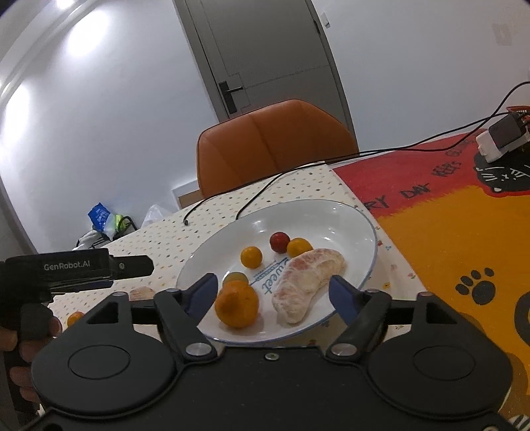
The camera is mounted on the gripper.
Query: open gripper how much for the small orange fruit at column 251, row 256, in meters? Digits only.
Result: 0.024
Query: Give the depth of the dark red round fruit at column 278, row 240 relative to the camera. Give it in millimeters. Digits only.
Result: 269
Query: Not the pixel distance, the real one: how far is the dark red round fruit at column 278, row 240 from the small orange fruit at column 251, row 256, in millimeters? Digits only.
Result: 35
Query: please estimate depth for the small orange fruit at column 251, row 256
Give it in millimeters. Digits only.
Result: 258
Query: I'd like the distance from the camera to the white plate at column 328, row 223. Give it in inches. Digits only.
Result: 10.5
